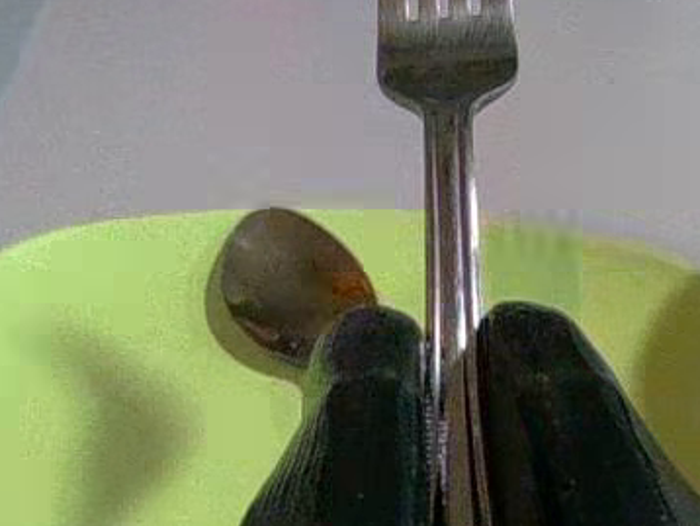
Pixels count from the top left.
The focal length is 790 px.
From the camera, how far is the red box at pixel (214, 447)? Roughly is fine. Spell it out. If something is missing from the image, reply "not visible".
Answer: not visible
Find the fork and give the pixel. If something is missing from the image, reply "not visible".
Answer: (438, 20)
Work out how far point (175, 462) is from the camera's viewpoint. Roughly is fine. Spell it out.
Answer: eighteen centimetres
